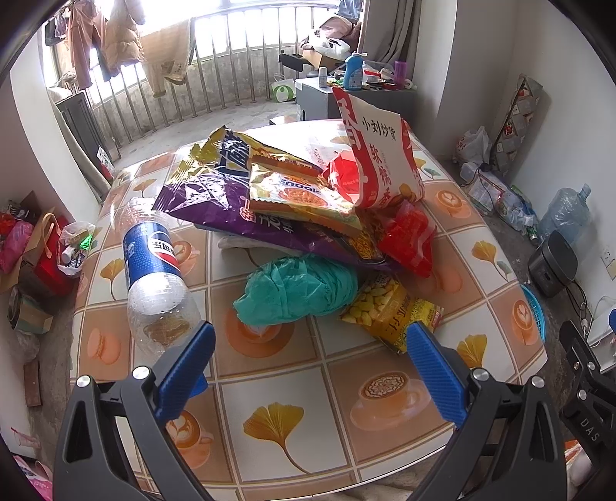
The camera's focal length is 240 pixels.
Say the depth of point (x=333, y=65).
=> That's 1.157 m.
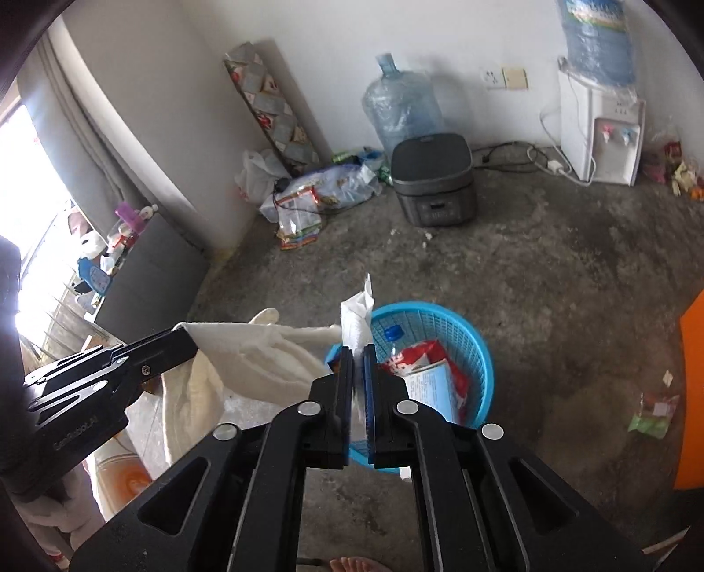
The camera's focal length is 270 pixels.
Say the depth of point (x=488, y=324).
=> That's 0.568 m.
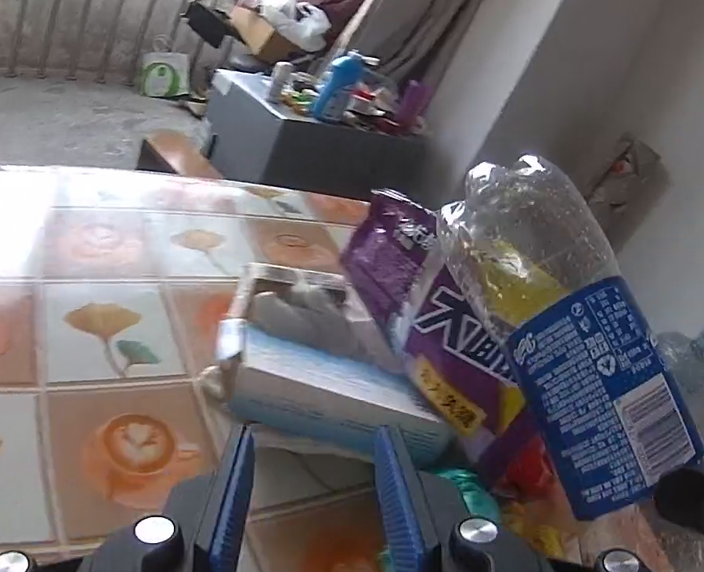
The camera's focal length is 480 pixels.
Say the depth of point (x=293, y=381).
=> That's 0.251 m.
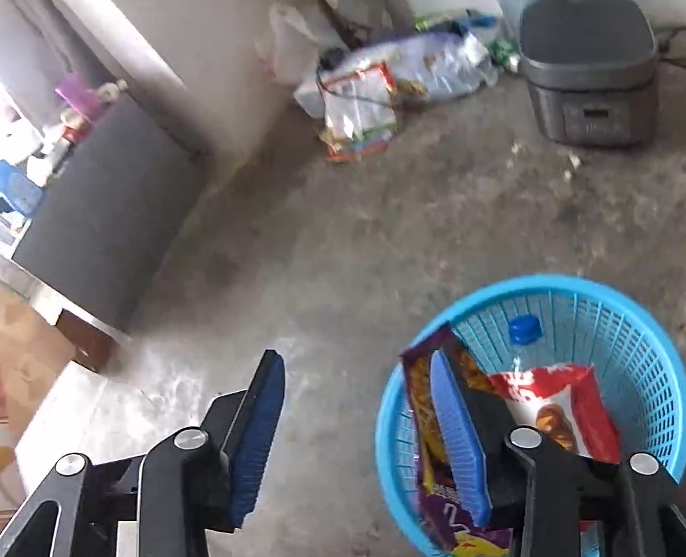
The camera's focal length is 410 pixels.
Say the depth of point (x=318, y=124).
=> That's 1.089 m.
